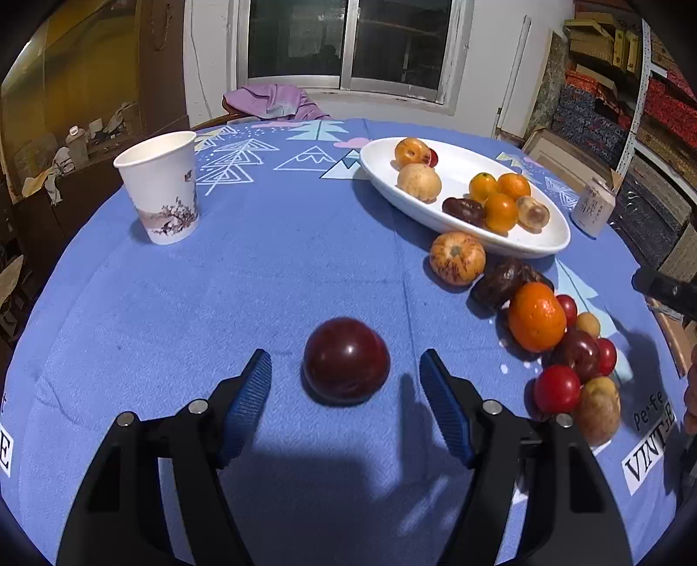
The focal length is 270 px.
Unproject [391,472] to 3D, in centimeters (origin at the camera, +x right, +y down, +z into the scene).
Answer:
(2.2, 8.6, 10.1)

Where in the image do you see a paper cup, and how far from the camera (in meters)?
(159, 187), 0.156 meters

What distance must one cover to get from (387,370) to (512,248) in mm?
140

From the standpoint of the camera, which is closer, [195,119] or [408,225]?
[408,225]

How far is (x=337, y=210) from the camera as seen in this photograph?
0.789 feet

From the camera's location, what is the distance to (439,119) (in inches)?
45.95

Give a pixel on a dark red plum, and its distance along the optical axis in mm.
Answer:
(346, 359), 106 mm

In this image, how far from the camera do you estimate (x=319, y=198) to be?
0.25 meters

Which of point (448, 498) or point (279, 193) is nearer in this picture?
point (448, 498)

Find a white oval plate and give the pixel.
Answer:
[545,244]

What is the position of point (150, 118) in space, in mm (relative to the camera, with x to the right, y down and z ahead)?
(-756, -657, 676)

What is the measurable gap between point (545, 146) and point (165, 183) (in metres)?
1.67

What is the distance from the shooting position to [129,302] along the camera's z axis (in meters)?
0.14

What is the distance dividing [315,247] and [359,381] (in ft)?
0.40

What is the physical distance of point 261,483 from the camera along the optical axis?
92 millimetres

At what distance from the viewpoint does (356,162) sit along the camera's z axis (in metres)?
0.33

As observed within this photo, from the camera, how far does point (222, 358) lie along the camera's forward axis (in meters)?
0.13

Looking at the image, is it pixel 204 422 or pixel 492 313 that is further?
pixel 492 313

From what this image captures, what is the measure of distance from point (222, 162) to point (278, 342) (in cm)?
29.3

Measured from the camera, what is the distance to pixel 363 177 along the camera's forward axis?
295 millimetres
